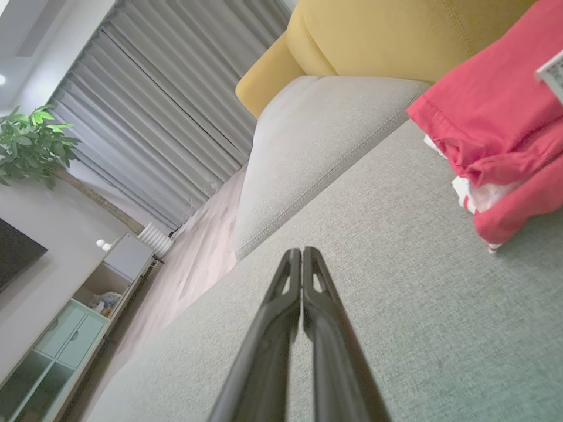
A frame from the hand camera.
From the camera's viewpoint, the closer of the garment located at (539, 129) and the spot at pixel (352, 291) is the garment located at (539, 129).
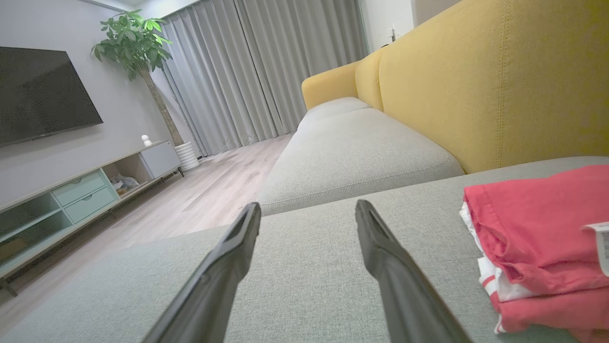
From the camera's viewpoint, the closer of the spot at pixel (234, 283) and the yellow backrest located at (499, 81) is the spot at pixel (234, 283).
